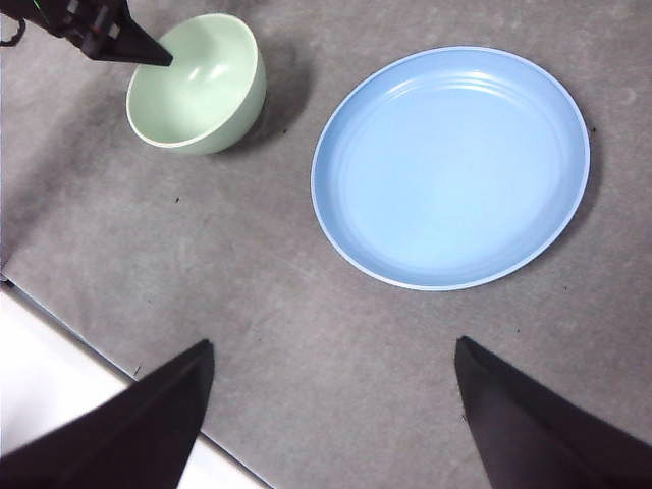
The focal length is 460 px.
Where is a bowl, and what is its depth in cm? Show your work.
Position in the image: (199, 87)
Opposite edges: (129, 84), (266, 84)
Size in pixels = 266 - 129 = 137 px
Actual size: about 13.0 cm
Depth = focal length * actual size / size in pixels = 460 * 13.0 / 137 = 43.6 cm
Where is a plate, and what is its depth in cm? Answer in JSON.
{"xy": [450, 168], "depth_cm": 35.8}
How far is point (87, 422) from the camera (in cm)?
8.1
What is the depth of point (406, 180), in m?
0.365
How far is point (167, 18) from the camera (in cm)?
53.5
